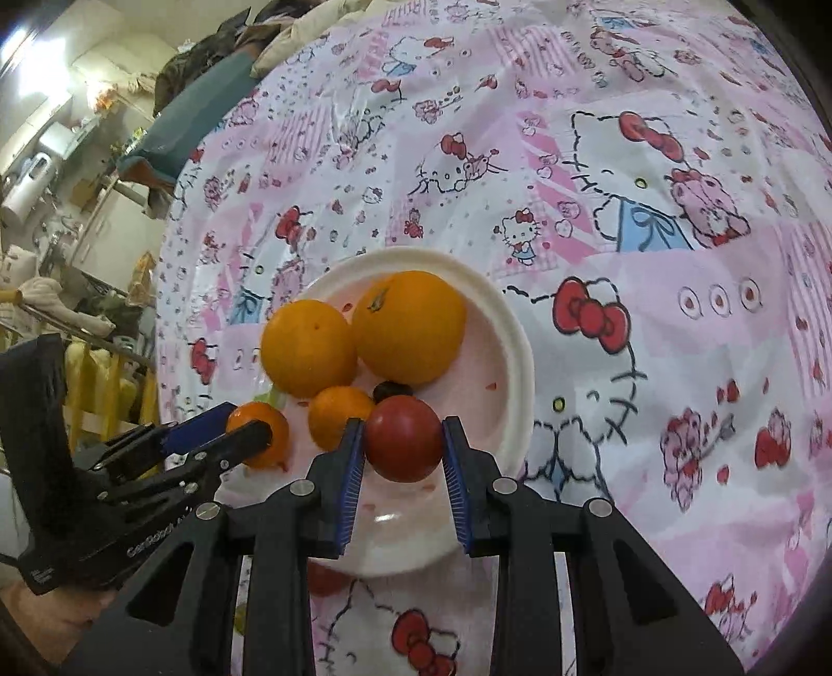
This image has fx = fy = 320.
Q1. Any idea how wide the small red tomato seen at [403, 430] is? Use a full sentence.
A1. The width of the small red tomato seen at [403, 430] is 27 mm.

Q2. Estimate the distance from the camera to the small red tomato seen at [403, 430]. Use a full sentence.
A2. Seen from the camera, the small red tomato seen at [403, 430] lies at a depth of 104 mm.

